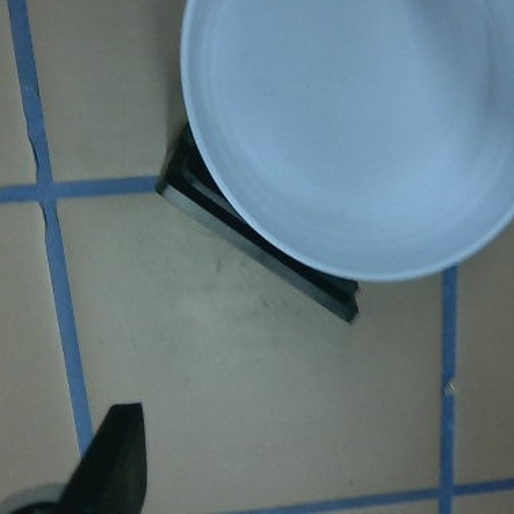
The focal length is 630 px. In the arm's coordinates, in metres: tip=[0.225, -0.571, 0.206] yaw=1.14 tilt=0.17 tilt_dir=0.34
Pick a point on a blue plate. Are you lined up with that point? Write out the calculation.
Blue plate: pixel (368, 87)
Spot straight below the gripper: (273, 239)
Gap right in the picture ≈ 0.059 m
Gap up in the picture ≈ 0.068 m
Picture right, in the arm's axes = (cos(yaw), sin(yaw)) = (cos(1.14), sin(1.14)) = (0.418, 0.909)
Picture up, in the arm's axes = (-sin(yaw), cos(yaw)) = (-0.909, 0.418)
Move = gap right * picture right + gap up * picture up = 0.059 * (0.418, 0.909) + 0.068 * (-0.909, 0.418) = (-0.037, 0.082) m
Goal = tip + move = (0.225, -0.571) + (-0.037, 0.082) = (0.188, -0.489) m
Length of the move = sqrt((-0.037)^2 + 0.082^2) = 0.090 m
Lined up (within 0.02 m)? 0.090 >= 0.02, so no
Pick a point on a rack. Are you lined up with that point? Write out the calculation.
Rack: pixel (320, 294)
Spot straight below the gripper: (273, 239)
Gap right in the picture ≈ 0.023 m
Gap up in the picture ≈ -0.030 m
Picture right, in the arm's axes = (cos(yaw), sin(yaw)) = (cos(1.14), sin(1.14)) = (0.418, 0.909)
Picture up, in the arm's axes = (-sin(yaw), cos(yaw)) = (-0.909, 0.418)
Move = gap right * picture right + gap up * picture up = 0.023 * (0.418, 0.909) + (-0.030) * (-0.909, 0.418) = (0.037, 0.008) m
Goal = tip + move = (0.225, -0.571) + (0.037, 0.008) = (0.262, -0.563) m
Length of the move = sqrt(0.037^2 + 0.008^2) = 0.038 m
Lined up (within 0.02 m)? 0.038 >= 0.02, so no
